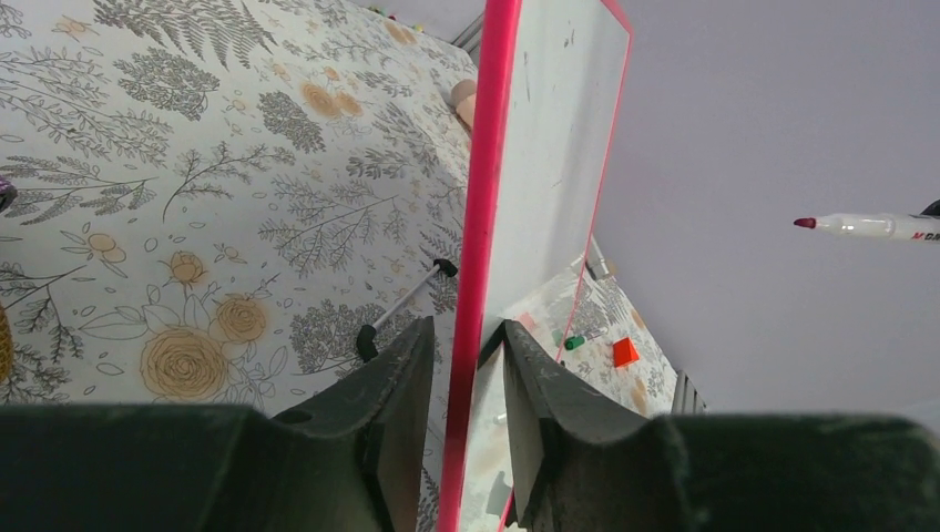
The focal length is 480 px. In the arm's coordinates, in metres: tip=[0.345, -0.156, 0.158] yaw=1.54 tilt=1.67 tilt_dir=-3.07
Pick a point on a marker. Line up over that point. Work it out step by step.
Marker: pixel (915, 227)
Where the gripper would land: (465, 331)
Offset right in the image ≈ 0.104 m
Offset up in the image ≈ 0.037 m
Image right, in the arm's axes = (cos(yaw), sin(yaw)) = (cos(1.54), sin(1.54)) = (0.031, 1.000)
Image up, in the arm's axes = (-sin(yaw), cos(yaw)) = (-1.000, 0.031)
Move = offset right × image right + offset up × image up = 0.104 × (0.031, 1.000) + 0.037 × (-1.000, 0.031) = (-0.034, 0.105) m
Goal = tip + move = (0.345, -0.156) + (-0.034, 0.105) = (0.311, -0.051) m
Distance to move = √((-0.034)² + 0.105²) = 0.110 m
Lined up already (within 0.02 m)? 0.110 ≥ 0.02, so no
